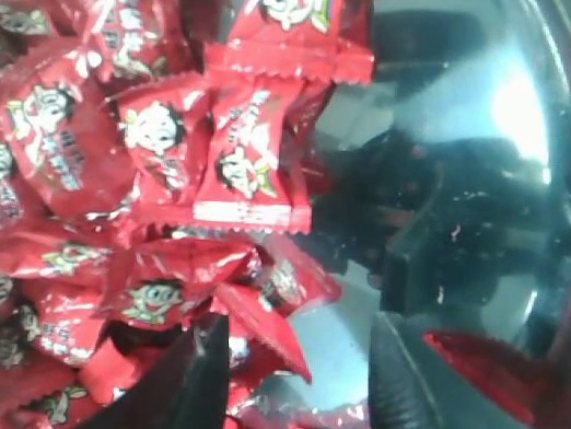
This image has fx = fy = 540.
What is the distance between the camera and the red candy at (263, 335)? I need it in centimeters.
About 13.1 cm.

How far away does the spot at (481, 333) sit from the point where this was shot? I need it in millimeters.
About 130 mm.

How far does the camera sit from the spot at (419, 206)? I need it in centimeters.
About 12.6 cm.

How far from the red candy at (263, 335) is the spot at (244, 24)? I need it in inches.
About 2.8 in.

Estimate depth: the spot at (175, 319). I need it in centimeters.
About 13.4 cm.

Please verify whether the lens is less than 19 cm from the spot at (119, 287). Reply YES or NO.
YES.

